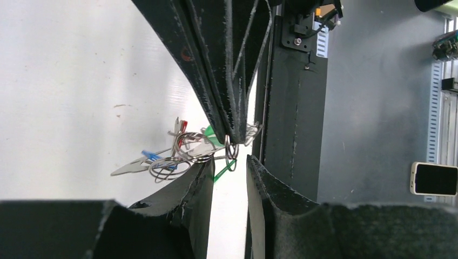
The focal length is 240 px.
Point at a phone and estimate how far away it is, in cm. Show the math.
Pixel: (433, 177)
Endpoints: (432, 195), (435, 164)
Apparent size = sqrt((435 - 432)^2 + (195 - 164)^2) = 31 px
Physical size: about 7.9 cm
Depth = focal length * physical size / apparent size = 240 * 7.9 / 31 = 61.2 cm
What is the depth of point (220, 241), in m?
0.421
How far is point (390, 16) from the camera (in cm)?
56.1
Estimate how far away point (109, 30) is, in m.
0.365
